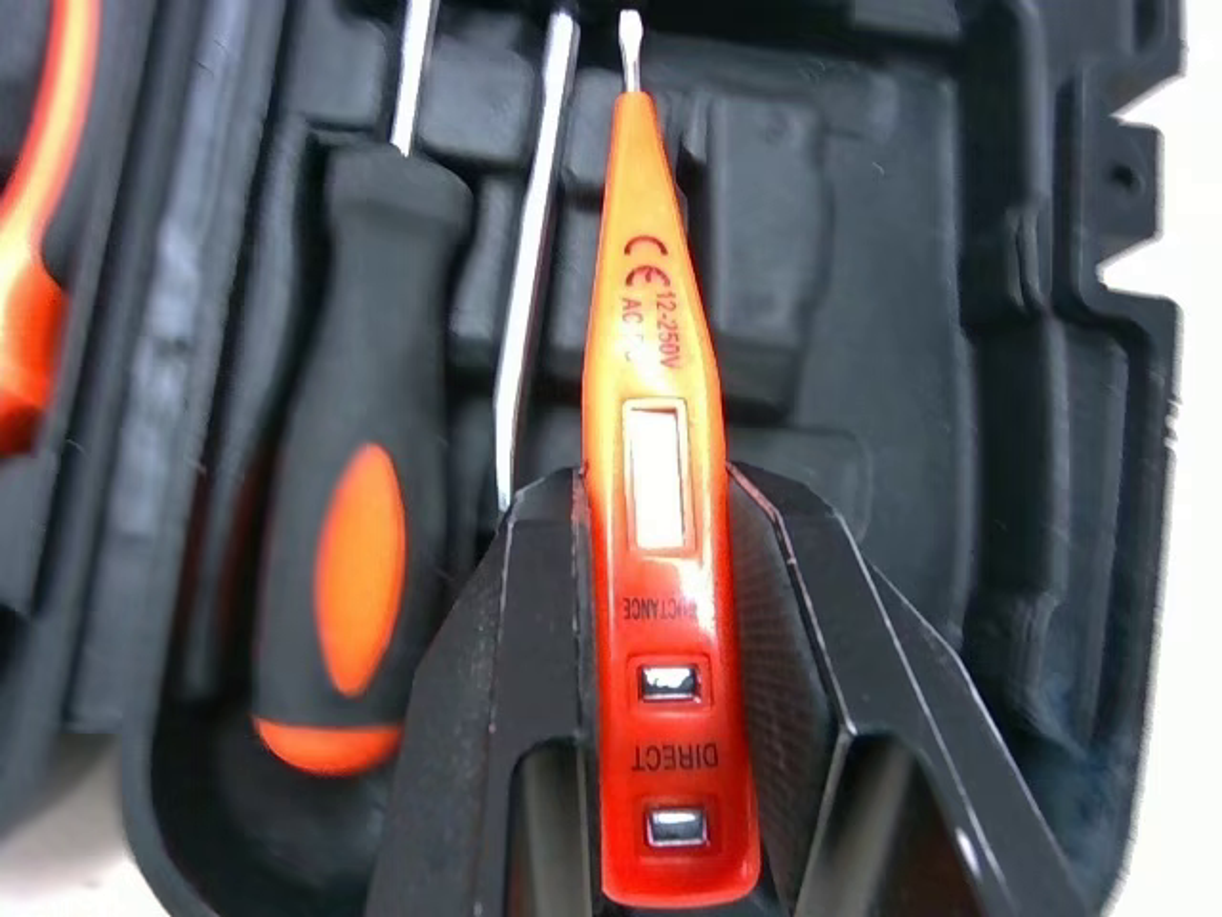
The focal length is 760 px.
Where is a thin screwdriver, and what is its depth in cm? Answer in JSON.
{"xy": [676, 793], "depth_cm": 7.9}
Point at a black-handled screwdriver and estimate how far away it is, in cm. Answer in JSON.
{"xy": [350, 597], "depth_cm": 9.4}
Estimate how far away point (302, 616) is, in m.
0.093
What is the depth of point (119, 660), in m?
0.091
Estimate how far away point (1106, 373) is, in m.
0.110
